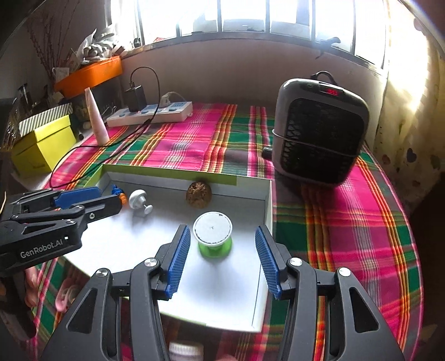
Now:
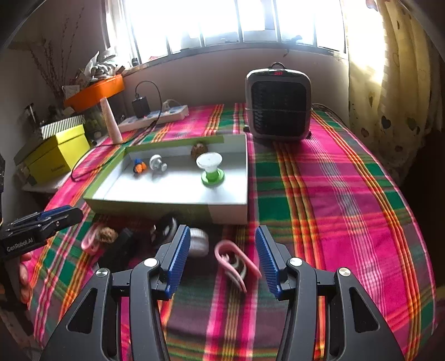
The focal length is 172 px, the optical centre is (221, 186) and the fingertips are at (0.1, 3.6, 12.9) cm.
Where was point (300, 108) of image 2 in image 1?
[350, 151]
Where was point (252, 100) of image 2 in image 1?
[286, 124]
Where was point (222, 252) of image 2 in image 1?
out of view
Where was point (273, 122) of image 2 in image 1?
[310, 161]
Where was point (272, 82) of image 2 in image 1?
[322, 104]
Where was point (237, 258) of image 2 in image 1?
out of view
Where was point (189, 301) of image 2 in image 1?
out of view
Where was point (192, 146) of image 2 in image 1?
[189, 184]
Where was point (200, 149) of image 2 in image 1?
[200, 193]
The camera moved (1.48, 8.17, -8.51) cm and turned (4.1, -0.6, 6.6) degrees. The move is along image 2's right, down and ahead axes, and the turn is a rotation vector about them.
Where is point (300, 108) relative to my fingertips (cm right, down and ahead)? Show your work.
Same point in image 1: (350, 151)
Lens distortion: too large to triangulate
Depth by eye ≈ 24.2 cm
Right of the camera ≈ 13.2 cm
Down from the camera ≈ -12.9 cm
From the fingertips = (right, down, depth) - fingertips = (13.2, -12.9, 24.2) - (0.1, 3.6, 12.9) = (13.1, -16.5, 11.3) cm
Between the fingers? no
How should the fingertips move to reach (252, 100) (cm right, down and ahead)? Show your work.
Same point in image 1: (286, 124)
Lens distortion: too large to triangulate
Depth by eye ≈ 26.3 cm
Right of the camera ≈ 5.3 cm
Down from the camera ≈ -14.6 cm
From the fingertips = (right, down, depth) - fingertips = (5.3, -14.6, 26.3) - (0.1, 3.6, 12.9) = (5.2, -18.2, 13.4) cm
Between the fingers? no
